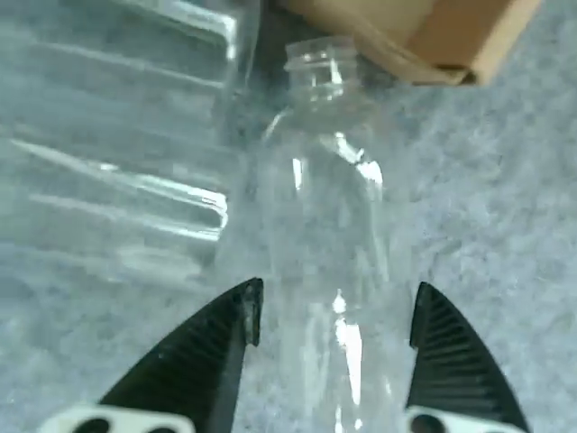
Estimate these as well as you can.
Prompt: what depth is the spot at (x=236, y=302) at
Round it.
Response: ~0.11 m

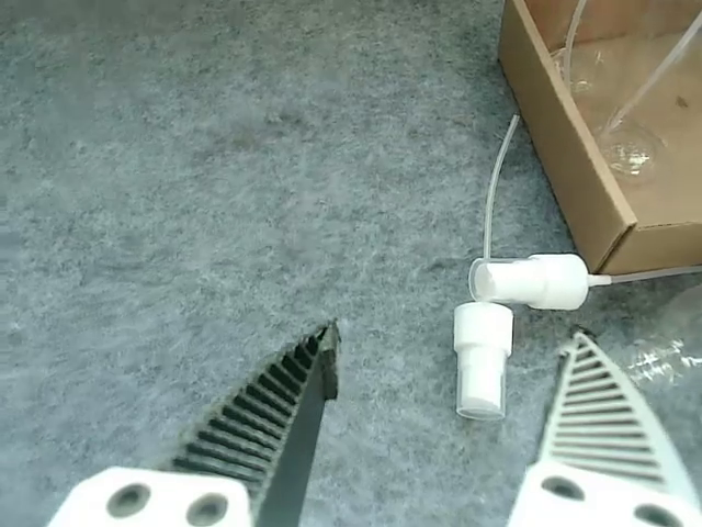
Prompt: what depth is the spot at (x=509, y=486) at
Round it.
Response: ~0.18 m

